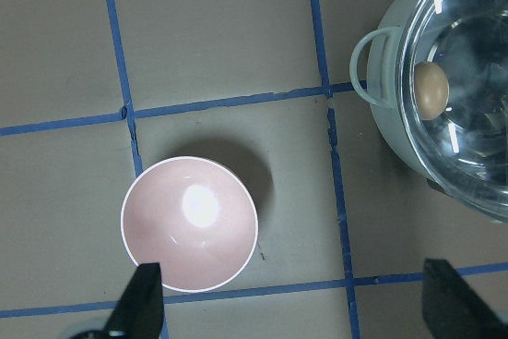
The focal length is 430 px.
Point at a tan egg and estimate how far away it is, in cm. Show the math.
Position in the image: (431, 80)
Endpoints: (431, 62), (431, 119)
Apparent span = 119 - 62 = 57 px
Physical span ≈ 5.7 cm
Distance from the camera = focal length · physical span / apparent span = 430 · 5.7 / 57 = 43.0 cm
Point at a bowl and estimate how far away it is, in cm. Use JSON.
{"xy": [189, 216], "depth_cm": 52.1}
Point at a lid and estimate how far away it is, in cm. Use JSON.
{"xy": [479, 20], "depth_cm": 44.8}
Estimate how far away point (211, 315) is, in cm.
54.2
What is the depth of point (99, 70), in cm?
51.9
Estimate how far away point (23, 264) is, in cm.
55.1
